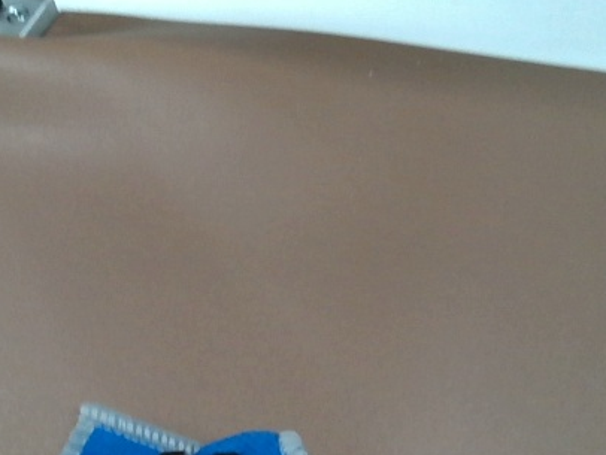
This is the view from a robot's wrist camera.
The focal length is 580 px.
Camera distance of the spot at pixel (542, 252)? Depth: 219mm.
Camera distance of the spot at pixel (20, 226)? Depth: 217mm.
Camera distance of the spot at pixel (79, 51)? Depth: 268mm.
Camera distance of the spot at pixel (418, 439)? Depth: 178mm.
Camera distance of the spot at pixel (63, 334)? Depth: 192mm.
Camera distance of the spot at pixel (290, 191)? Depth: 231mm.
